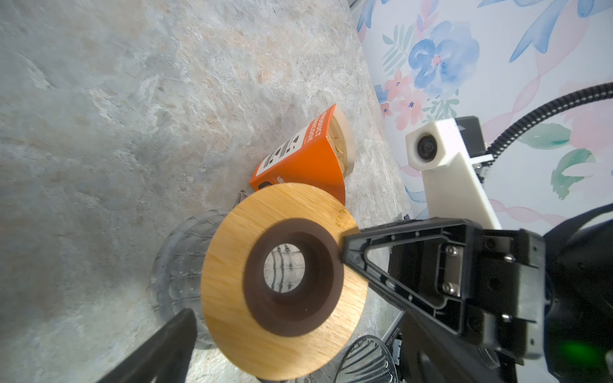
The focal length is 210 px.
Question: Of the ribbed black conduit and the orange pack, which do my fingertips lie closer to?
Answer: the orange pack

